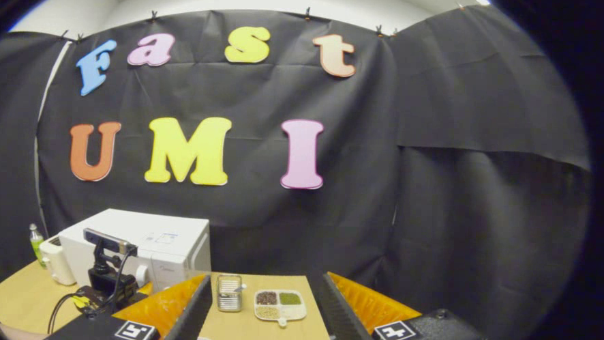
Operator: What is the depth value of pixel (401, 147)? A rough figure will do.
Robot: About 38 inches from the camera.
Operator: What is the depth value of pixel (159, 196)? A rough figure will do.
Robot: About 30 inches from the camera.
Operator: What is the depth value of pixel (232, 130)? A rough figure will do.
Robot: About 34 inches from the camera.
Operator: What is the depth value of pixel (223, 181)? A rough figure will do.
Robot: About 33 inches from the camera.
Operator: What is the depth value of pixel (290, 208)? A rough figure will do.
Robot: About 35 inches from the camera.
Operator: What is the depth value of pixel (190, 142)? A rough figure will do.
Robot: About 32 inches from the camera.
